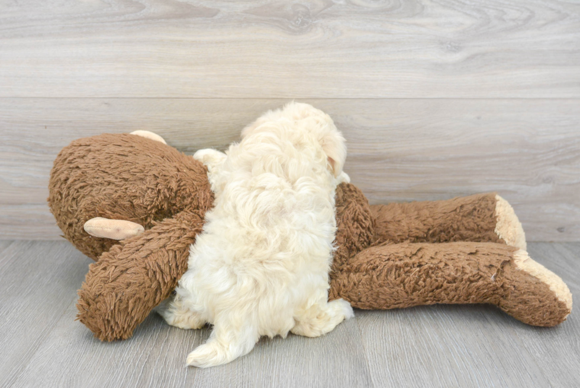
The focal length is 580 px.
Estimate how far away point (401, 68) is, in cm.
65.0
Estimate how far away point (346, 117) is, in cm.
66.8
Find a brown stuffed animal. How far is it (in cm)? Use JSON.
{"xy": [361, 259], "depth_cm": 58.5}
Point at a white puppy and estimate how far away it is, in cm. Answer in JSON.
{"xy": [264, 237], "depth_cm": 52.0}
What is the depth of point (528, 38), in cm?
64.4
